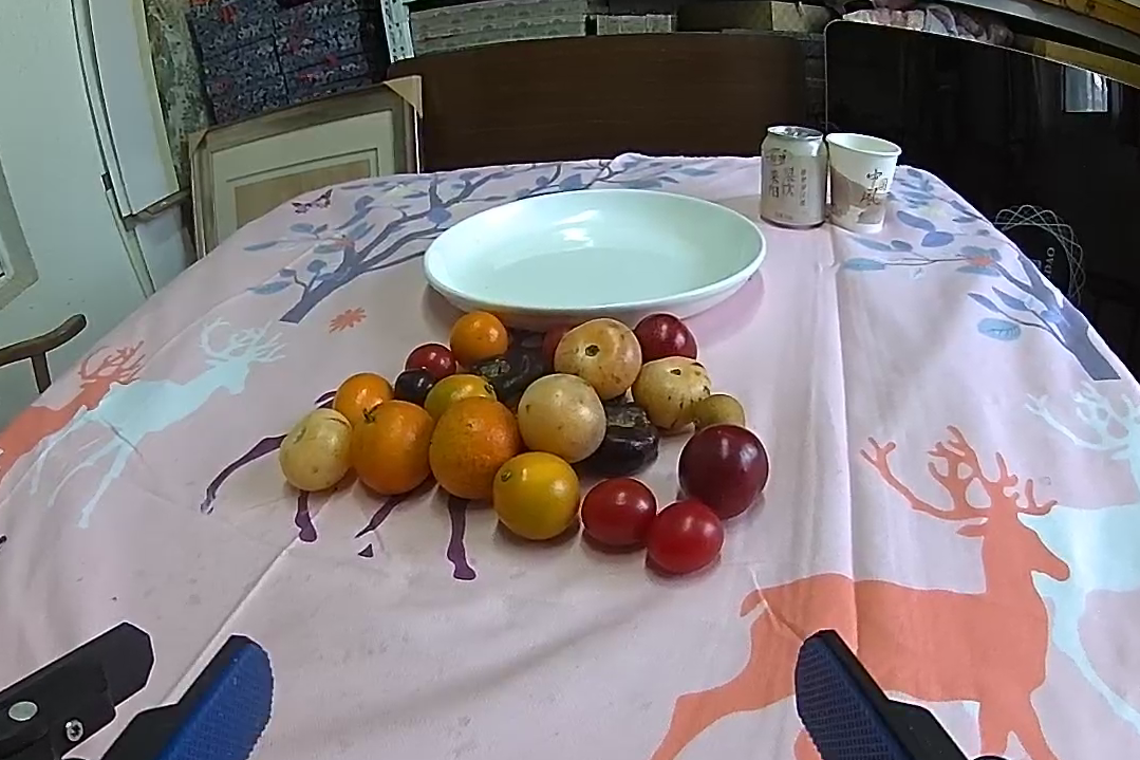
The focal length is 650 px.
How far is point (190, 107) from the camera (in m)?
1.400
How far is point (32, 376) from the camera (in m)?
1.103
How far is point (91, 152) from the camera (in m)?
1.147
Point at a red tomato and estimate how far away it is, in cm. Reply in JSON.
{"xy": [683, 539], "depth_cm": 25.2}
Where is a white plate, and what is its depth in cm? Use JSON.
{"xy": [595, 253], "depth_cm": 51.9}
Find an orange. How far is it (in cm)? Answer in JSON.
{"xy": [478, 439], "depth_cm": 28.7}
